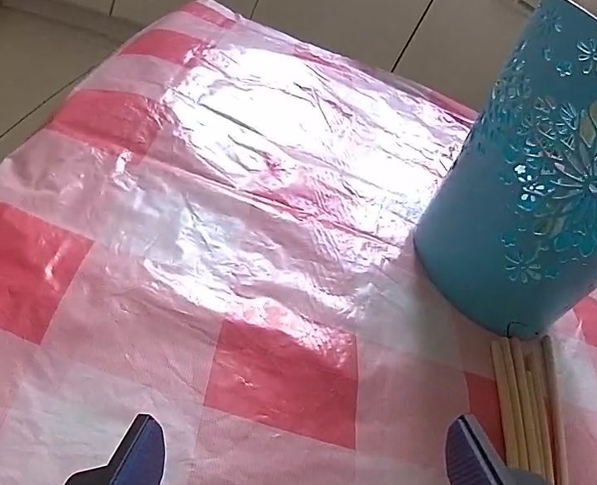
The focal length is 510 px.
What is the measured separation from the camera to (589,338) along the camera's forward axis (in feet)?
0.953

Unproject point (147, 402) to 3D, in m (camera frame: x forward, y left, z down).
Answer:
(0.148, 0.048, 0.049)

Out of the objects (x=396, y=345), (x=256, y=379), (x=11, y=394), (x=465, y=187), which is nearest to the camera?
(x=11, y=394)

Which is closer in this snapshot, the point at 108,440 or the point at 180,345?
the point at 108,440

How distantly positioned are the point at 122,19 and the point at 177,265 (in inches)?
49.98

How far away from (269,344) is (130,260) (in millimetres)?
62

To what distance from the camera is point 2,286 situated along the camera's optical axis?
0.153m

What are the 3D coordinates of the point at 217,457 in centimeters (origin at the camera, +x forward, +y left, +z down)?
(14.5, 2.5, 6.6)

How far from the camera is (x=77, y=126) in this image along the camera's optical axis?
0.232 m

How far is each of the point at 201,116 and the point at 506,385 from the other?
0.715ft

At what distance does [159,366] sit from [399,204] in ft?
0.628

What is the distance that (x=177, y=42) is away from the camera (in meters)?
0.342

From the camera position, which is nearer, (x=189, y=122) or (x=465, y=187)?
(x=465, y=187)

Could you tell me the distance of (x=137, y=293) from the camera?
178 millimetres

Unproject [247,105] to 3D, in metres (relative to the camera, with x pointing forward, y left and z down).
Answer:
(0.314, 0.032, -0.088)

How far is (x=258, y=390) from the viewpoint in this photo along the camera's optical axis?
17.0 cm

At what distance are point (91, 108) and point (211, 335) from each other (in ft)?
0.486

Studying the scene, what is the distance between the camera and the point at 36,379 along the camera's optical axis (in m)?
0.136

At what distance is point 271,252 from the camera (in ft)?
0.739

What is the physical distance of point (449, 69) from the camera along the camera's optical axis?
1168 mm

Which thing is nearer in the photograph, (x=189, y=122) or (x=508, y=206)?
(x=508, y=206)

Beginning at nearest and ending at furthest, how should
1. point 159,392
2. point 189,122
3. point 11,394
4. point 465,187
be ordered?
point 11,394
point 159,392
point 465,187
point 189,122

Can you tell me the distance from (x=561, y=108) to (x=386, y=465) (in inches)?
6.26
